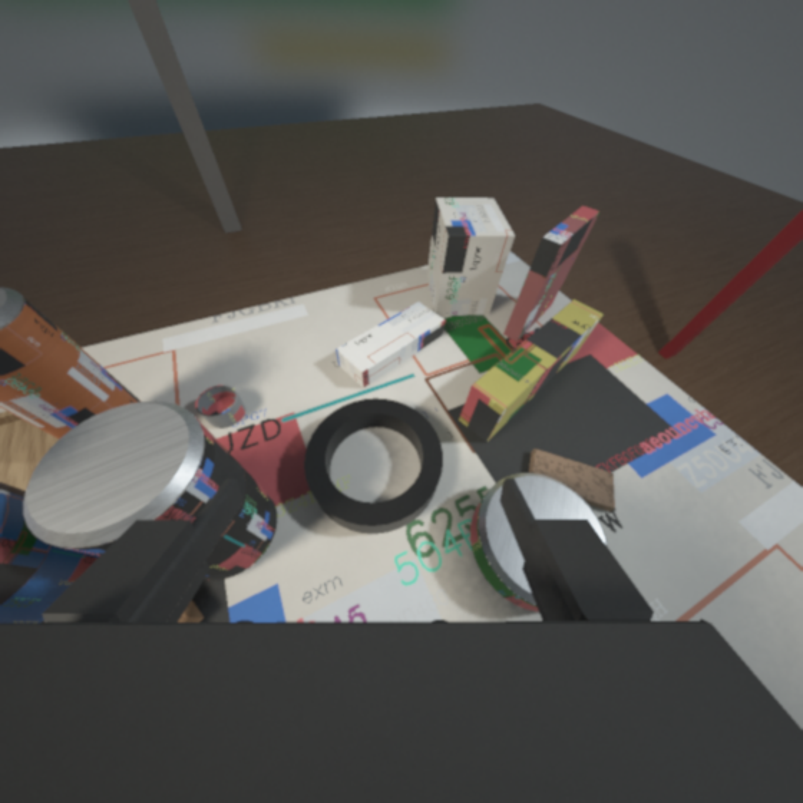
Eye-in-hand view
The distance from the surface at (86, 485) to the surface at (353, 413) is 16 centimetres.
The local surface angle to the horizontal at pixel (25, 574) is 90 deg.
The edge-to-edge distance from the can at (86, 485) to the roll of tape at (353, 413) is 3 centimetres.
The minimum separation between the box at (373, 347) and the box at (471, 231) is 2 centimetres.
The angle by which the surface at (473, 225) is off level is 0 deg.
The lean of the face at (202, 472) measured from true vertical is 1 deg.
